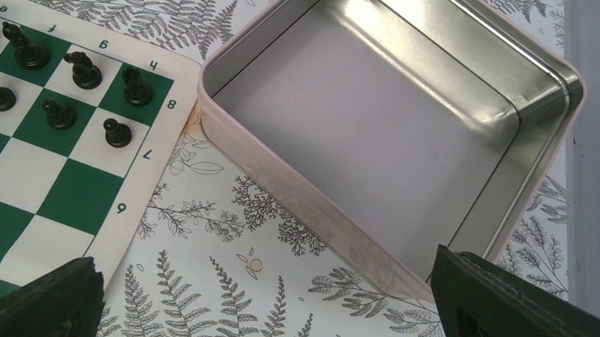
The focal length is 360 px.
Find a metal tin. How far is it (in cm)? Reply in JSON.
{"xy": [388, 106], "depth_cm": 26.7}
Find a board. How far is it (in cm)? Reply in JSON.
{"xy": [29, 195], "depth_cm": 21.1}
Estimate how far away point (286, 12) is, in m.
0.241
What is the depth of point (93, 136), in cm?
22.8
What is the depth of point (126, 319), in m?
0.199
